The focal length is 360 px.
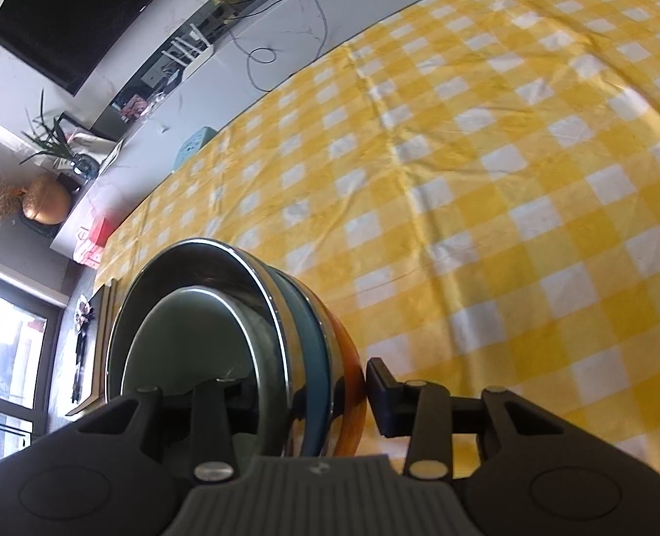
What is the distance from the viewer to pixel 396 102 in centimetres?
33.8

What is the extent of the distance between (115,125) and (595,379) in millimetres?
2225

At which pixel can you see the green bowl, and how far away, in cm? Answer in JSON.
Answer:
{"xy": [181, 340], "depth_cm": 15.7}

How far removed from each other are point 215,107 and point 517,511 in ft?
5.572

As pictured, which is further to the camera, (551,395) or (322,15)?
(322,15)

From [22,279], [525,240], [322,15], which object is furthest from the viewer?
[22,279]

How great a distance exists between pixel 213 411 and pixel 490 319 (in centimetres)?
17.8

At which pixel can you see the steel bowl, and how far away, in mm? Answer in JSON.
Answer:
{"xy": [211, 268], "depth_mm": 157}

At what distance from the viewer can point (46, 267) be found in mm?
2003

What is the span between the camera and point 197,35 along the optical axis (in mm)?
1336

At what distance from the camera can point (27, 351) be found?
2.150 meters

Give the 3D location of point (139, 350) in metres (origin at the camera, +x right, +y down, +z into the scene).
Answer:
(-0.089, 0.038, 0.151)

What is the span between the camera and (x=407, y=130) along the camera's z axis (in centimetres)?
31.2

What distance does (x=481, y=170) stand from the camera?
0.251 m

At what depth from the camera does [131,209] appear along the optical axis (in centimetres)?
184.2

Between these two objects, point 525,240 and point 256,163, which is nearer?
point 525,240

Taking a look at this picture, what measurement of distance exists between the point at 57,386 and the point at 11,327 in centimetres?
93.9

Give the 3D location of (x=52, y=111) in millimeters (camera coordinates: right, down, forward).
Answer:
(-1506, -872, 1435)

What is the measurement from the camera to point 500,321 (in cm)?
20.1
